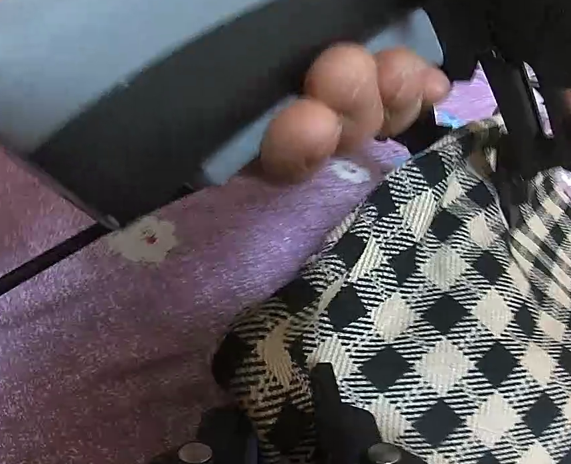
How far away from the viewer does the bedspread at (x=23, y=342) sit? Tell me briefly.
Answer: 0.107 m.
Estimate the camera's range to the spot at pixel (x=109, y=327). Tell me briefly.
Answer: 0.121 m.
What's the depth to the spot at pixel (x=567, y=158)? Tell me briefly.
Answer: About 0.151 m from the camera.
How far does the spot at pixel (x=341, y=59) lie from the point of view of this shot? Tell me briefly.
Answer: About 0.072 m.
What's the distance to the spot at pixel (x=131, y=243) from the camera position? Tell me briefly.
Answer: About 0.147 m from the camera.
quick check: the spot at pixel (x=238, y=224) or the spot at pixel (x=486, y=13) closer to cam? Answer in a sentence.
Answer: The spot at pixel (x=486, y=13) is nearer.
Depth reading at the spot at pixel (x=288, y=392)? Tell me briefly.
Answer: Roughly 0.099 m.
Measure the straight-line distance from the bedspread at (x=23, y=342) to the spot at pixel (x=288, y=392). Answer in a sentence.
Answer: They're about 0.085 m apart.
